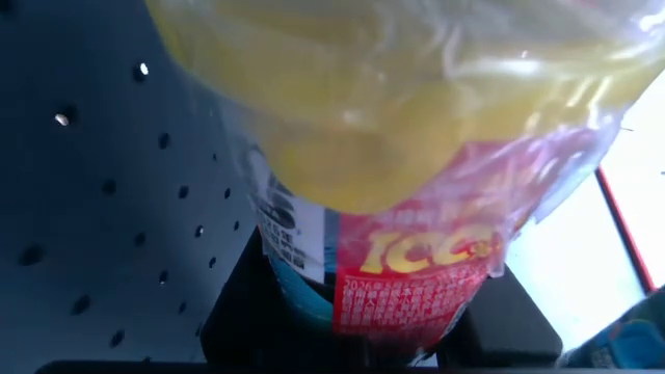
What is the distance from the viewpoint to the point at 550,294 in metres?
0.271

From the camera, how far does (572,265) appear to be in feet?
0.965

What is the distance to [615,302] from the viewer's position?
0.883ft

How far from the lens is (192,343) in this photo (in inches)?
6.55
